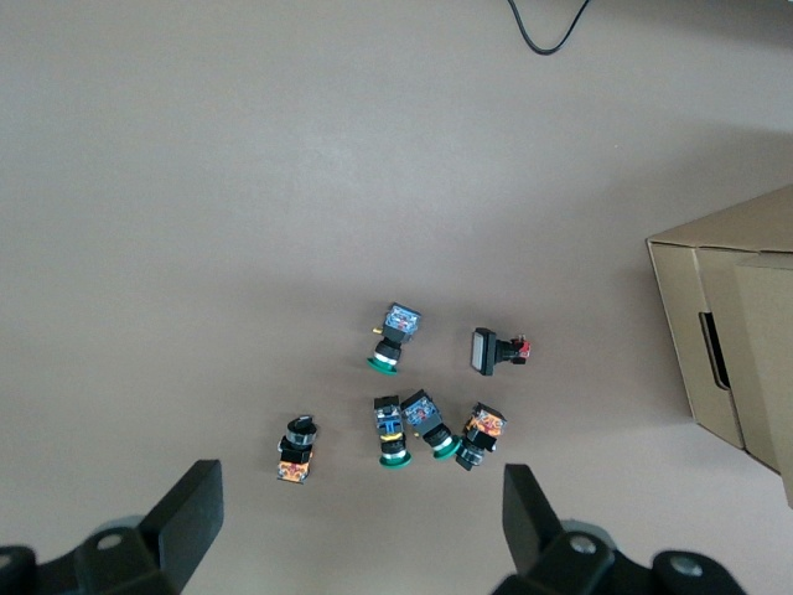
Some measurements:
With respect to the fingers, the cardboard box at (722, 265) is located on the right.
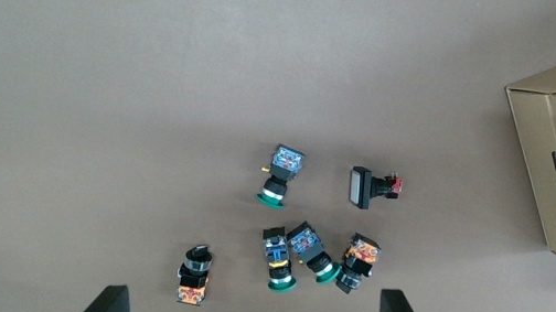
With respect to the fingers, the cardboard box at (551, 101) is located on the right.
